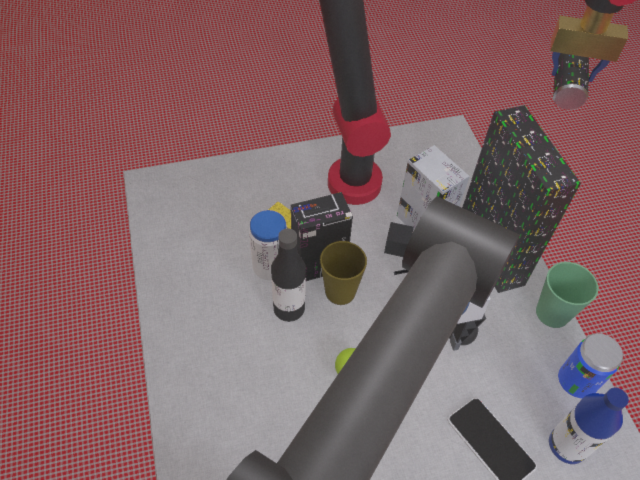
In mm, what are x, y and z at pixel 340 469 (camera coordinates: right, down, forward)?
(18, 196, 548)

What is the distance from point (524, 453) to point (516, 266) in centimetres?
32.7

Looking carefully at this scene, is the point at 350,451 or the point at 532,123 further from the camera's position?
the point at 532,123

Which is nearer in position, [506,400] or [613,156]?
[506,400]

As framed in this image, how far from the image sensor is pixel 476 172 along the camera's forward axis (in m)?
1.215

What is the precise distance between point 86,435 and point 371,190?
4.198ft

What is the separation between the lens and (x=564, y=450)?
40.58 inches

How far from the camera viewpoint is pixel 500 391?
1.127 metres

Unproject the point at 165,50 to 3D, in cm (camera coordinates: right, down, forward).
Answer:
(-74.9, -91.8, 310.2)

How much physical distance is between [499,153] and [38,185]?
2.065 metres

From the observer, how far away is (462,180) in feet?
3.885

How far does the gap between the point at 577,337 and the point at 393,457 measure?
0.424 meters

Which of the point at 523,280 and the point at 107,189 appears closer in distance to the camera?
the point at 523,280

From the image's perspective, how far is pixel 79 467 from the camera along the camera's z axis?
194.0 centimetres

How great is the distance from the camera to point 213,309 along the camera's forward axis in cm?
120.7

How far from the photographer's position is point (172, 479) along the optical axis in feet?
3.359

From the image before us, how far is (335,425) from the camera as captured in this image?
1.880 ft
